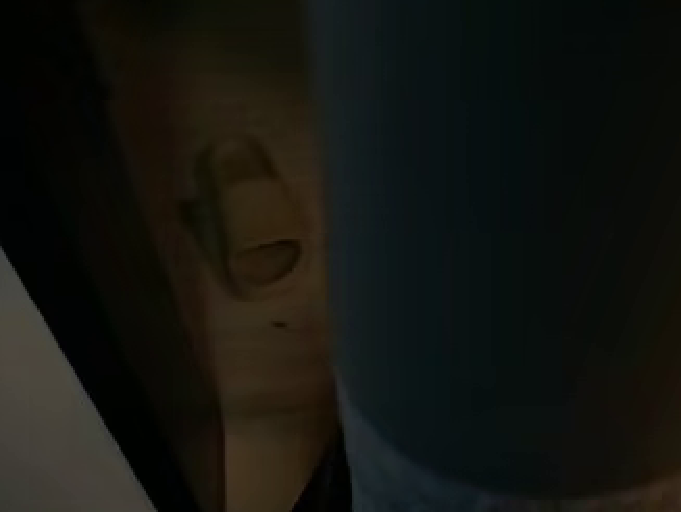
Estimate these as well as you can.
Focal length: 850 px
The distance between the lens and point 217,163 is 42.9 in.
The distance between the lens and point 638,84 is 1.7 in.
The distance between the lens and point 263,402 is 36.3 in.
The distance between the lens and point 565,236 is 1.8 in.
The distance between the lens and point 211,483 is 30.7 in.
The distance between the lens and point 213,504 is 30.6 in.
